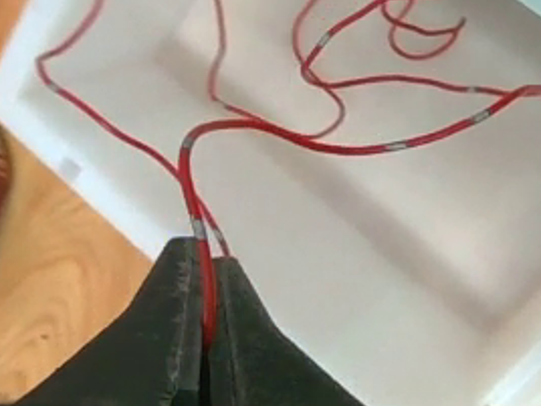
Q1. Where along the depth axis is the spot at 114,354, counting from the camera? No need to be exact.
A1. 4 in.

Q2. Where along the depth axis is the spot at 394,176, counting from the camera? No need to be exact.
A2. 11 in.

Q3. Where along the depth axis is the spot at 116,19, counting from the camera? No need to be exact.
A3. 10 in.

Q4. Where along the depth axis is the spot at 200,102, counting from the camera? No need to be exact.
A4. 12 in.

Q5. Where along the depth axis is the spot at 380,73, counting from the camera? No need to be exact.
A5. 11 in.

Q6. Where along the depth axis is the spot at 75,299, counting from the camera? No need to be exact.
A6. 14 in.

